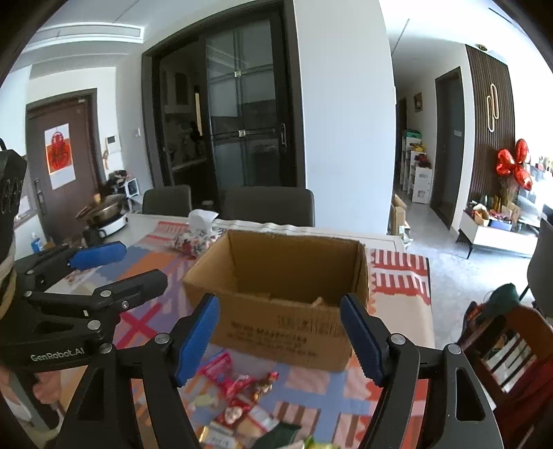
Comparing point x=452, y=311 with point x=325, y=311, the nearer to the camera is point x=325, y=311.
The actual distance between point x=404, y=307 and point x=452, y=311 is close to 1.308 metres.
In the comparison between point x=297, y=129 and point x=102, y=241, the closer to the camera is point x=102, y=241.
